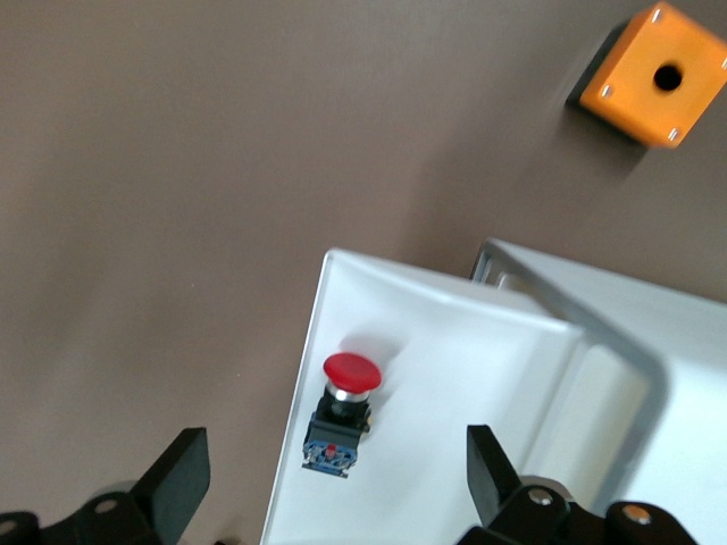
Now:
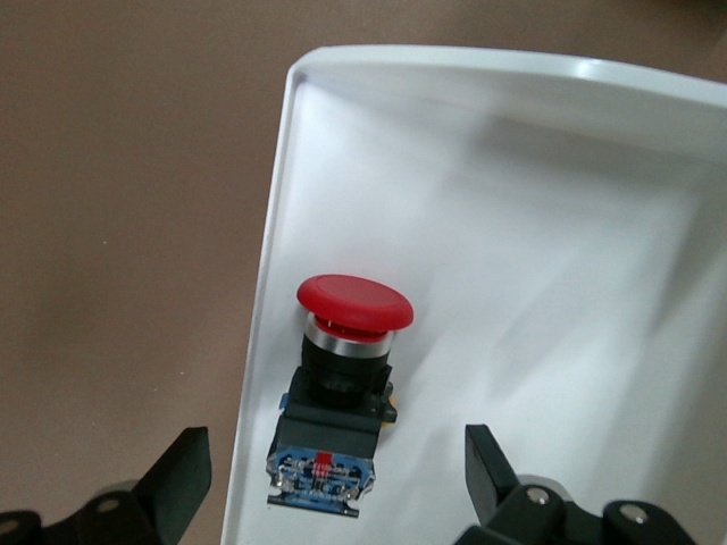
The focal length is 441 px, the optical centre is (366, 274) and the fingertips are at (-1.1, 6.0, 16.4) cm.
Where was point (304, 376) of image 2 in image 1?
[325, 406]
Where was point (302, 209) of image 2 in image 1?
[328, 319]
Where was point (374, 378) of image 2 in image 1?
[359, 410]
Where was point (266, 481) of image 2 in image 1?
[301, 456]
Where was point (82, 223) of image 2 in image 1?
[178, 271]
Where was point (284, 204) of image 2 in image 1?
[319, 316]
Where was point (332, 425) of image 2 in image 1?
[337, 432]
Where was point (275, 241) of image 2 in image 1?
[313, 333]
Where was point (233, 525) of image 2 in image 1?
[281, 477]
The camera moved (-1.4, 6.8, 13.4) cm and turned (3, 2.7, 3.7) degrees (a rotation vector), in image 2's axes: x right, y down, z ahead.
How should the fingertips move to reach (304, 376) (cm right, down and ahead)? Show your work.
In image 1: (325, 406)
Lens distortion: small
Corrected for the turn = (325, 406) rotated by (-3, -2.7, -3.7) degrees = (313, 435)
Parallax in y = 435 - 376 = 59 px
Pixels from centre = 435 - 274 = 161 px
Depth = (focal length * move down - pixels from centre * move ahead) / parallax = (441 * 6.8 - 161 * 13.4) / 59 = (2998.8 - 2157.4) / 59 = 841.4 / 59 = 14.3 cm
Right of the camera = (x - centre x) * depth / focal length = (304 - 366) * 14.3 / 441 = -2.0 cm
Down from the camera = (y - centre y) * depth / focal length = (376 - 274) * 14.3 / 441 = 3.3 cm
From the fingertips = (right, down, depth) - fingertips = (-2.0, 3.3, 14.3) - (-1.1, 6.0, 16.4) = (-0.9, -2.7, -2.1) cm
Between the fingers? no
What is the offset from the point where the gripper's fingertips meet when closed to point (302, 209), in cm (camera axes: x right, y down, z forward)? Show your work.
In image 1: (328, 319)
Lens distortion: small
Corrected for the turn = (328, 319) rotated by (-3, -2.7, -3.7) degrees = (310, 346)
Parallax in y = 346 - 209 = 137 px
Pixels from centre = 346 - 274 = 72 px
Depth = (focal length * move down - pixels from centre * move ahead) / parallax = (441 * 6.8 - 72 * 13.4) / 137 = (2998.8 - 964.8) / 137 = 2034 / 137 = 14.8 cm
Right of the camera = (x - centre x) * depth / focal length = (302 - 366) * 14.8 / 441 = -2.1 cm
Down from the camera = (y - centre y) * depth / focal length = (209 - 274) * 14.8 / 441 = -2.2 cm
From the fingertips = (right, down, depth) - fingertips = (-2.1, -2.2, 14.8) - (-1.1, 6.0, 16.4) = (-1.0, -8.2, -1.6) cm
Between the fingers? no
